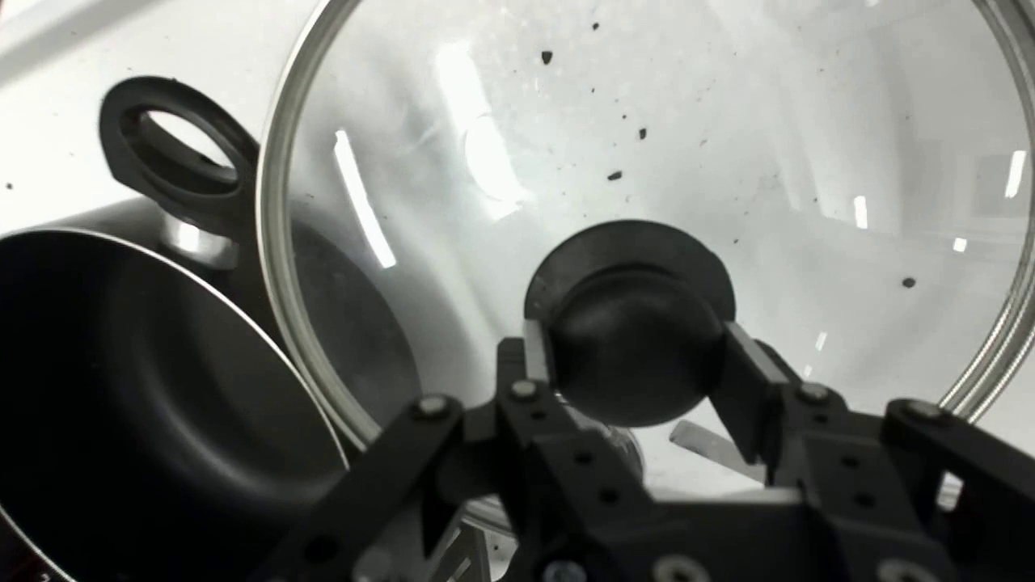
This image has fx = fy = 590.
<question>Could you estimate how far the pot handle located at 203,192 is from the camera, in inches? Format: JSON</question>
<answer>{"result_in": 9.0}</answer>
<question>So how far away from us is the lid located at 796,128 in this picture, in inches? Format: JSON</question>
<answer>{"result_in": 10.9}</answer>
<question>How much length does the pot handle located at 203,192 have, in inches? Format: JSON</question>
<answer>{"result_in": 2.8}</answer>
